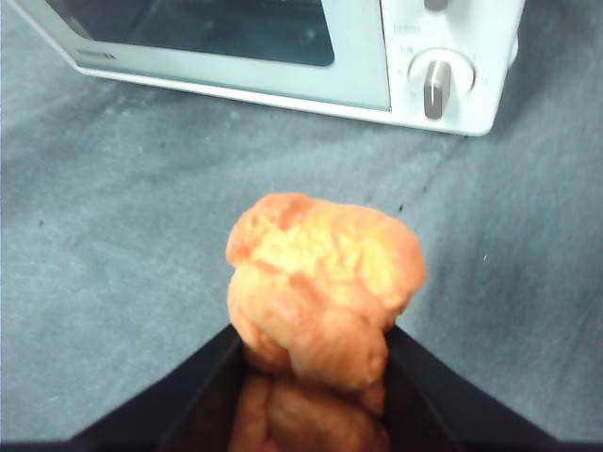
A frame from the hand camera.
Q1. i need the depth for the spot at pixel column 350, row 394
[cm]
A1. 9.6

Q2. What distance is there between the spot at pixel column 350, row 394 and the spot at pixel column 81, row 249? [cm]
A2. 31.7

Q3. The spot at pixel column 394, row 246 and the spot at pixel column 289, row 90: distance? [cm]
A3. 23.4

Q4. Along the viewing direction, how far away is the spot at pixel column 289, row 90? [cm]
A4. 31.2

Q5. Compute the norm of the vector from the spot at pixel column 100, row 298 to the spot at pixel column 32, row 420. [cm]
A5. 9.3

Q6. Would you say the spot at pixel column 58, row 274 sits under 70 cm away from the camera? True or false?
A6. True.

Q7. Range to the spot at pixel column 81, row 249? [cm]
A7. 34.6

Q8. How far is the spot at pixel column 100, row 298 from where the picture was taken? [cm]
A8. 32.4

